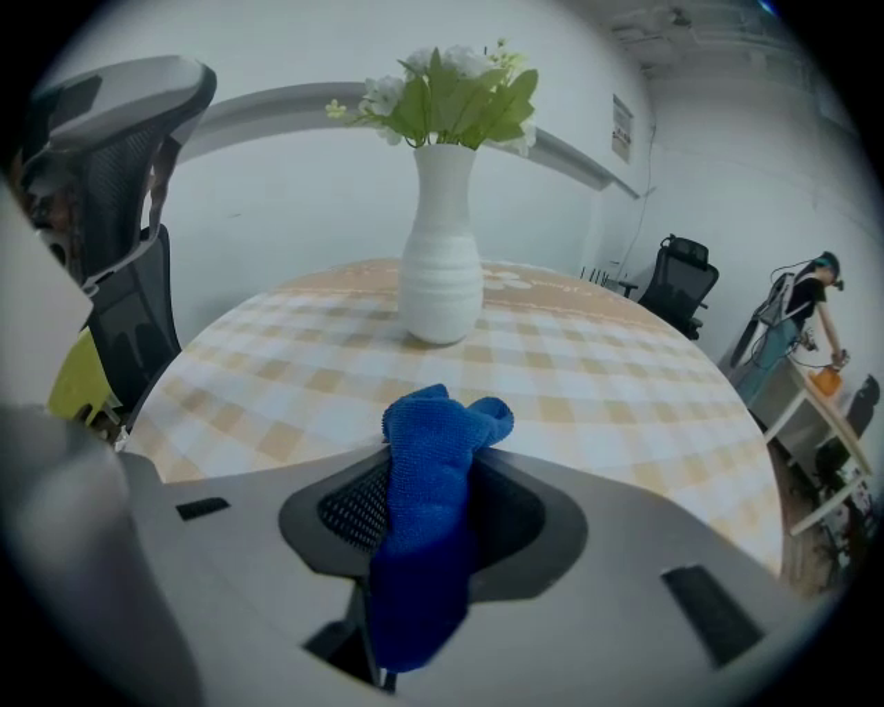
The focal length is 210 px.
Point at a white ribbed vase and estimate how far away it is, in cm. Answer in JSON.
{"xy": [439, 268], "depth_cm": 18.7}
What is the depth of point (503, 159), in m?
0.95
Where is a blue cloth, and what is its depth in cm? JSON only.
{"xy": [421, 533], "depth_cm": 7.2}
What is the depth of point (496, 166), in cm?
96.2
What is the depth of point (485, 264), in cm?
61.2
